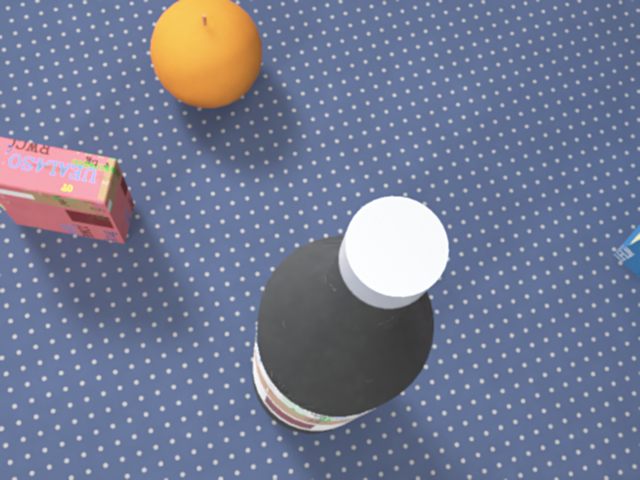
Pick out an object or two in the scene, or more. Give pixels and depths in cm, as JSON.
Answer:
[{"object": "bottle", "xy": [349, 318], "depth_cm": 26.6}]

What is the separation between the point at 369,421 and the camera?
20.07 inches

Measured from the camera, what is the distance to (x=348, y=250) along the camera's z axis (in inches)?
8.90

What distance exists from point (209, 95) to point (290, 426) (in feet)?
0.72

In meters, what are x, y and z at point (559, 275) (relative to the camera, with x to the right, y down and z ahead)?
(0.167, 0.025, 0.551)

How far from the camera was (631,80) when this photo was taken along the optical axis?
1.974ft

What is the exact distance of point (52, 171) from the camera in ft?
1.49

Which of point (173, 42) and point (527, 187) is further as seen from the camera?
point (527, 187)

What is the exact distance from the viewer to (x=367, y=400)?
12.68 inches

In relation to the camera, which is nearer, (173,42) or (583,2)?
(173,42)

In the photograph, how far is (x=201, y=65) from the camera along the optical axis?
1.651 ft

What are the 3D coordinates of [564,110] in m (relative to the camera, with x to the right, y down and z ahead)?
(0.182, -0.097, 0.589)

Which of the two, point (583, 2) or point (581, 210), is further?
point (583, 2)

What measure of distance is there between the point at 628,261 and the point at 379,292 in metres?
0.38

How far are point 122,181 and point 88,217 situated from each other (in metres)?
0.03

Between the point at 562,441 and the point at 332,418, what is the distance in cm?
21.9

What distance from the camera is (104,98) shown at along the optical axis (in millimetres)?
557

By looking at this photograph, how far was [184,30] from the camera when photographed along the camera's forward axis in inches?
19.78
